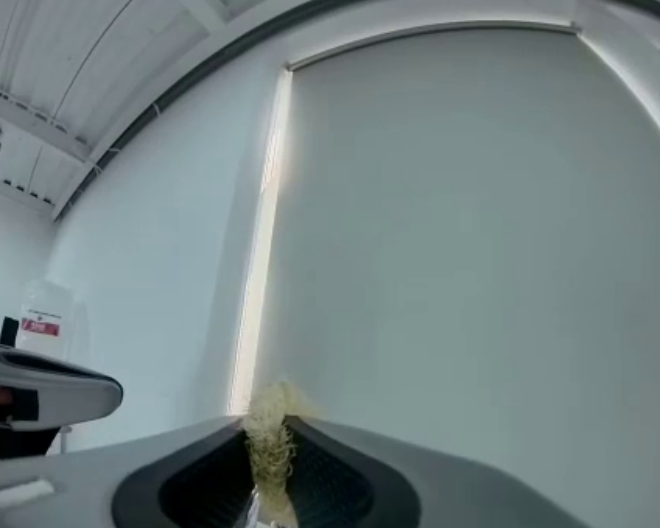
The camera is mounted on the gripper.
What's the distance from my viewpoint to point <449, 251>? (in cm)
51.7 centimeters.
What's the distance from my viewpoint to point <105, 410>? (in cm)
8.4 centimeters.
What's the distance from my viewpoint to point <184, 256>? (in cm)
57.1 centimeters.
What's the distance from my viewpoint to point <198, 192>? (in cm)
67.4 centimeters.
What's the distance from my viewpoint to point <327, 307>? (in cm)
54.6 centimeters.
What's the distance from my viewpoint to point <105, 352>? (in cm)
55.6 centimeters.
